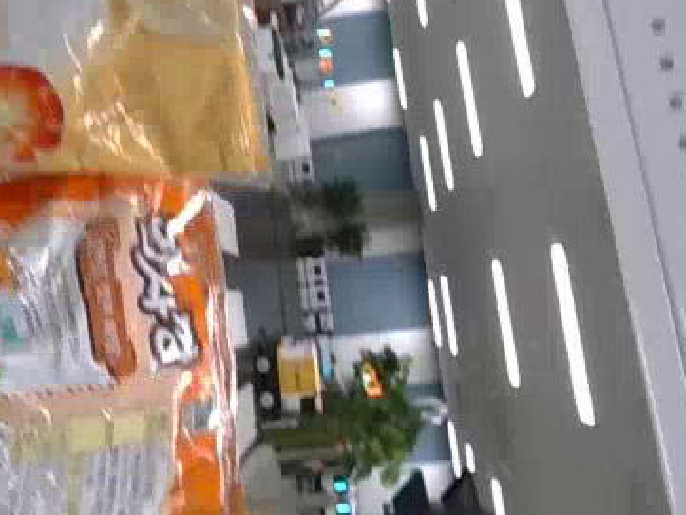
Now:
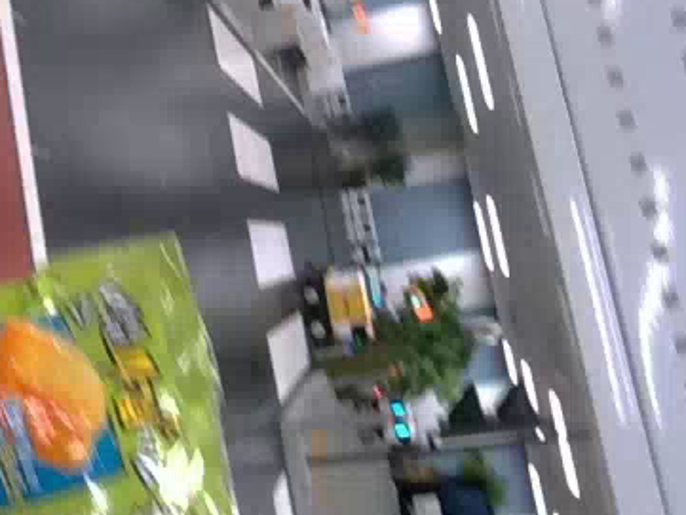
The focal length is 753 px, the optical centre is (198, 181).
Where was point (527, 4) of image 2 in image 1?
[665, 356]
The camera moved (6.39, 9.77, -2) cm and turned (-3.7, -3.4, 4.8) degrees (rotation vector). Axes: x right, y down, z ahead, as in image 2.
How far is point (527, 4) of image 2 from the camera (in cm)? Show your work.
Match in image 1: (665, 356)
Lens distortion: small
Without the rotation = (665, 356) rotated by (3.7, 3.4, -4.8) degrees = (735, 269)
Parallax in y = 269 − 4 = 265 px
Pixels from centre = 269 − 181 = 88 px
Depth = (focal length × move down − pixels from centre × move ahead) / parallax = (753 × 9.77 − 88 × (-2)) / 265 = (7356.81 − (-176)) / 265 = 7532.81 / 265 = 28.4 cm
